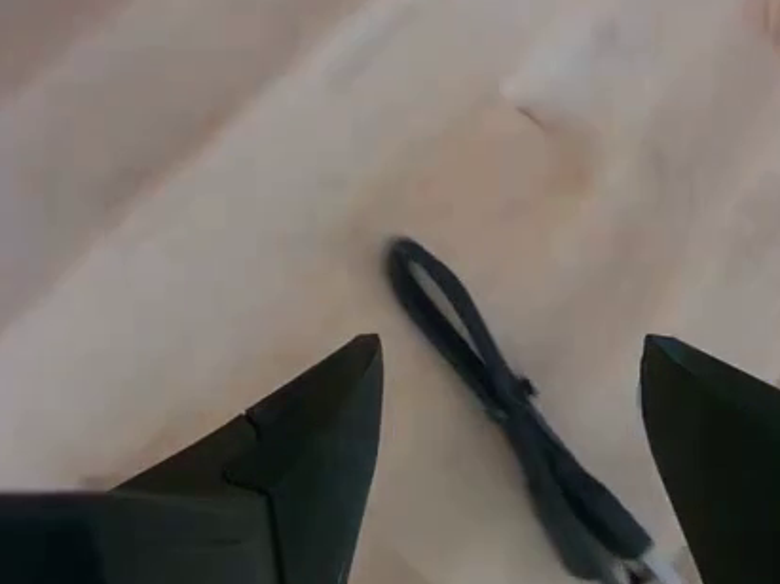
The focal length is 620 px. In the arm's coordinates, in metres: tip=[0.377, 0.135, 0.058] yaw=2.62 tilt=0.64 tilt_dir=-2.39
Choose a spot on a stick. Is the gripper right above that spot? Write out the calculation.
Stick: at (517, 416)
Spot straight below the gripper: (453, 389)
Offset right in the picture: about 0.016 m
Offset up in the picture: about -0.007 m
Picture right, in the arm's axes = (cos(yaw), sin(yaw)) = (cos(2.62), sin(2.62)) = (-0.867, 0.498)
Picture up, in the arm's axes = (-sin(yaw), cos(yaw)) = (-0.498, -0.867)
Move = offset right * picture right + offset up * picture up = 0.016 * (-0.867, 0.498) + (-0.007) * (-0.498, -0.867) = (-0.010, 0.014) m
New position = tip + move = (0.377, 0.135) + (-0.010, 0.014) = (0.367, 0.149) m
Distance to move = sqrt((-0.010)^2 + 0.014^2) = 0.017 m
Lined up (within 0.02 m)? 0.017 < 0.02, so yes
